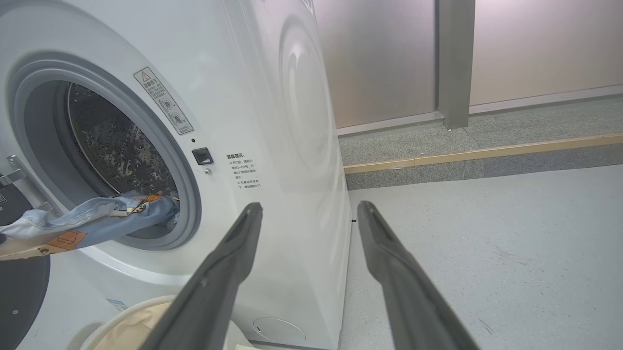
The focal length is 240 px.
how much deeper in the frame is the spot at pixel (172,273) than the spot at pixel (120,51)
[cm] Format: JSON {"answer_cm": 22.2}
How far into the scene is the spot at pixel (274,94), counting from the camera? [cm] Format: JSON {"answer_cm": 29.8}
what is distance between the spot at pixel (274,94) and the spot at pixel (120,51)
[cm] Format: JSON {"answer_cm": 17.7}
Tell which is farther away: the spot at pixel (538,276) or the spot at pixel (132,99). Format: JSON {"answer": "spot at pixel (538,276)"}
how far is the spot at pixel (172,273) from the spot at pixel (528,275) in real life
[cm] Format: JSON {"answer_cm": 80.4}
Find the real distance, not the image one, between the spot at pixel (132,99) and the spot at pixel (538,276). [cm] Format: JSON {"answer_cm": 86.6}
